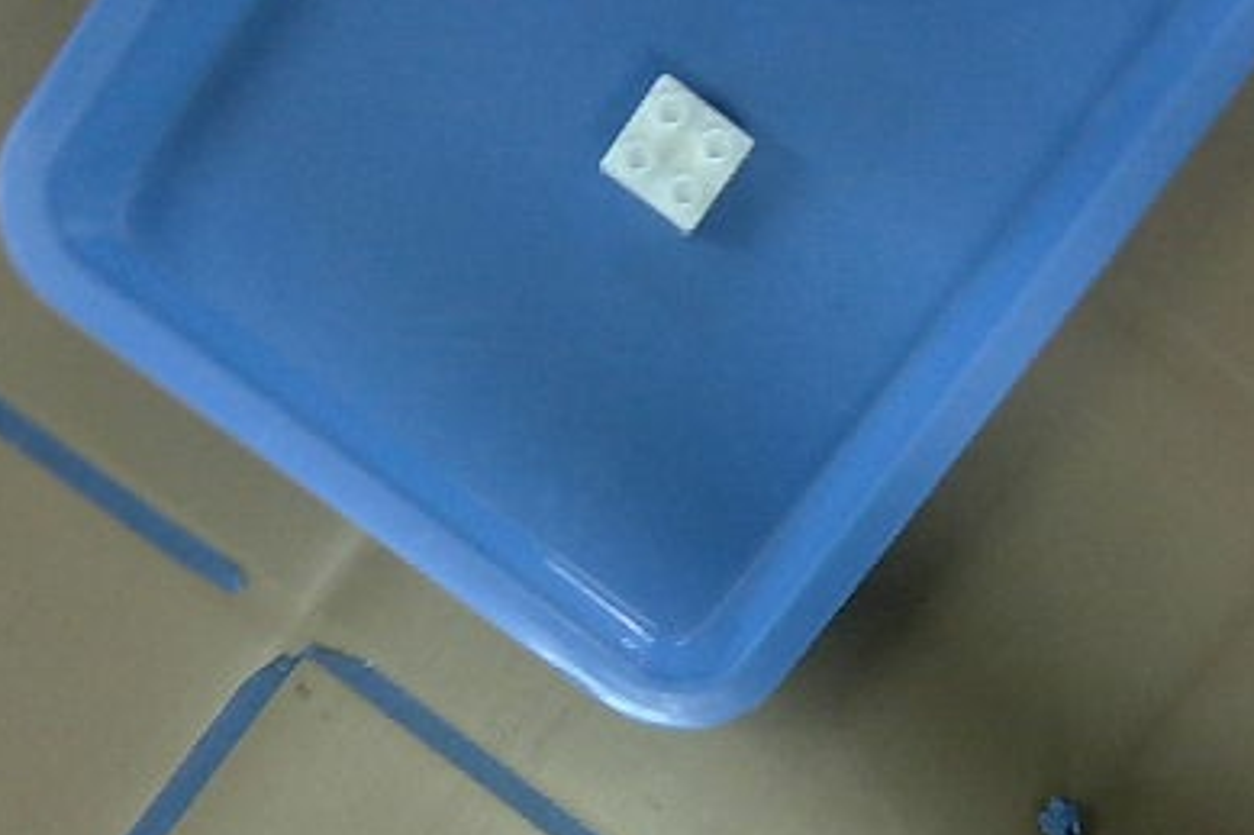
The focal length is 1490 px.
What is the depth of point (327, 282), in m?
0.452
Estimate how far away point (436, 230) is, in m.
0.450
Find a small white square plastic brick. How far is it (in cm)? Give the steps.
Position in the image: (678, 149)
Opposite edges: (642, 198), (710, 107)
Size in the image = sqrt((710 - 642)**2 + (198 - 107)**2) = 114 px
True size ~ 3.2 cm
Depth = focal length * true size / size in the image = 1490 * 3.2 / 114 = 41.8 cm
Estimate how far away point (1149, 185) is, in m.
0.426
